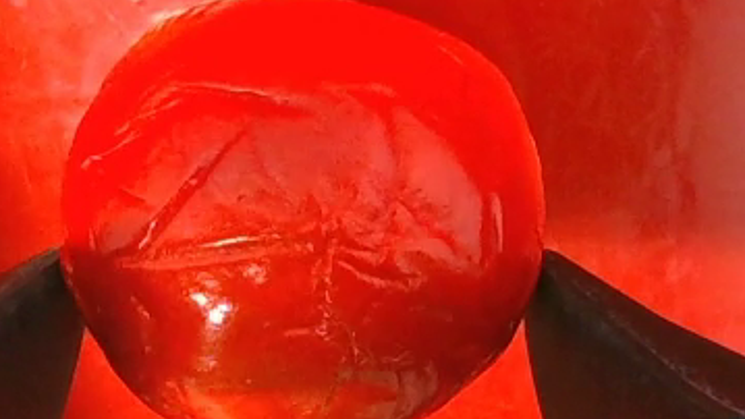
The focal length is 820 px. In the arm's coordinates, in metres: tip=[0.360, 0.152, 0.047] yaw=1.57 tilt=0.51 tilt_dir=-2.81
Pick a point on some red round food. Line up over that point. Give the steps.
Red round food: at (306, 193)
Where the gripper would land: (300, 269)
Error right in the picture ≈ 0.008 m
Error up in the picture ≈ 0.028 m
Picture right, in the arm's axes = (cos(yaw), sin(yaw)) = (cos(1.57), sin(1.57)) = (0.001, 1.000)
Picture up, in the arm's axes = (-sin(yaw), cos(yaw)) = (-1.000, 0.001)
Move = error right × picture right + error up × picture up = 0.008 × (0.001, 1.000) + 0.028 × (-1.000, 0.001) = (-0.028, 0.008) m
Target = tip + move = (0.360, 0.152) + (-0.028, 0.008) = (0.332, 0.160) m
Length of the move = √((-0.028)² + 0.008²) = 0.029 m
Lined up to begin with (within 0.02 m)? 0.029 ≥ 0.02, so no
